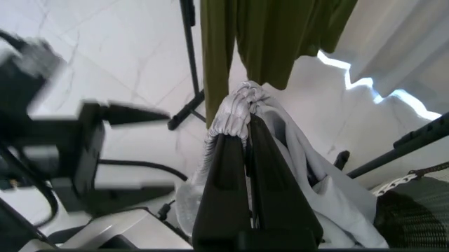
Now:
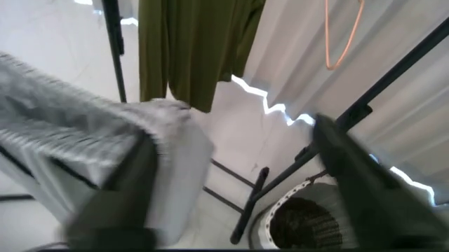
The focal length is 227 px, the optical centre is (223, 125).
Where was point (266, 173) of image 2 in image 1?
[346, 158]
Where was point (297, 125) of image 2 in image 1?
[387, 103]
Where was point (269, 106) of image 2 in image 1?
[353, 81]
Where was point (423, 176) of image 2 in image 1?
out of view
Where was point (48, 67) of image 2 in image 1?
[128, 46]
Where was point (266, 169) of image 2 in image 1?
[346, 153]
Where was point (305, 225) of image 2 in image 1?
[393, 223]
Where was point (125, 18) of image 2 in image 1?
out of view
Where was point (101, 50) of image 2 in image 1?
[173, 27]
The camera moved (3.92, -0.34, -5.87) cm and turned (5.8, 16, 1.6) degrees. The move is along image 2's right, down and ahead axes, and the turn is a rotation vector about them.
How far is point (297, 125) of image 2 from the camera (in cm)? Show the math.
Same point in image 1: (387, 103)
Lens distortion: small
Without the rotation = (387, 103) rotated by (-5.8, -16, -1.6) degrees = (304, 125)
Shift in x = 304 - 297 = 7 px, too small to triangulate
Depth by eye ≈ 143.8 cm
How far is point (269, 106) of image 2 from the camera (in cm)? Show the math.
Same point in image 1: (353, 81)
Lens distortion: small
Without the rotation = (353, 81) rotated by (-5.8, -16, -1.6) degrees = (277, 106)
Shift in x = 277 - 269 = 8 px, too small to triangulate
Depth by eye ≈ 144.5 cm
